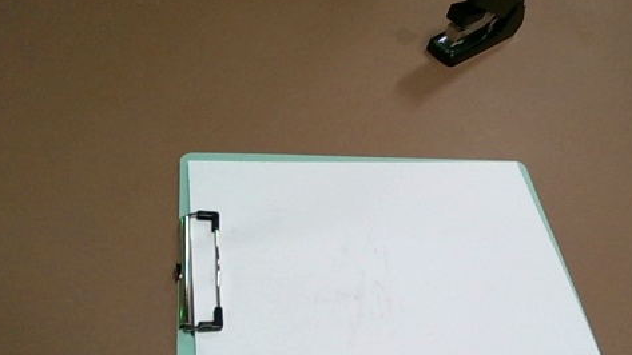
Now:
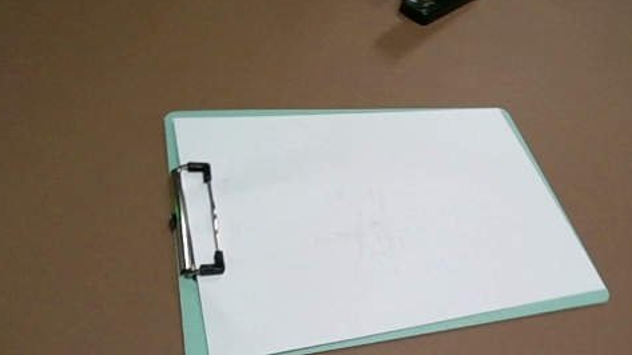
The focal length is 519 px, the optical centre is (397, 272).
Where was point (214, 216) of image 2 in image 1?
[218, 269]
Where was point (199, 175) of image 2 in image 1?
[208, 224]
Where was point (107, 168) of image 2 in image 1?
[119, 211]
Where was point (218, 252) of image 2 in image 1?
[218, 309]
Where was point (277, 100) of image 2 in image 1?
[293, 144]
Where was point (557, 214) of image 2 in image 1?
[564, 281]
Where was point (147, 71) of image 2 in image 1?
[168, 107]
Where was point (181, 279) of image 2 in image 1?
[179, 333]
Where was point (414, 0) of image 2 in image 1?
[443, 40]
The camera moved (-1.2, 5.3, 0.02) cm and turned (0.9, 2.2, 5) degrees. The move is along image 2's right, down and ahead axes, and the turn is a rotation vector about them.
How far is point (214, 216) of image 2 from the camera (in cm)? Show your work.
In image 1: (218, 269)
Lens distortion: small
With the camera's turn undone = (218, 269) rotated by (-0.9, -2.2, -5) degrees = (196, 294)
Parallax in y = 294 - 216 = 78 px
Pixels from centre = 294 - 272 = 22 px
Depth = (focal length * move down - pixels from centre * move ahead) / parallax = (519 * 5.3 - 22 * 0.02) / 78 = (2750.7 - 0.44) / 78 = 2750.26 / 78 = 35.3 cm
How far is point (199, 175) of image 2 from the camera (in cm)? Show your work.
In image 1: (208, 224)
Lens distortion: small
With the camera's turn undone = (208, 224) rotated by (-0.9, -2.2, -5) degrees = (182, 249)
Parallax in y = 249 - 175 = 74 px
Pixels from centre = 249 - 272 = -23 px
Depth = (focal length * move down - pixels from centre * move ahead) / parallax = (519 * 5.3 - (-23) * 0.02) / 74 = (2750.7 - (-0.46)) / 74 = 2751.16 / 74 = 37.2 cm
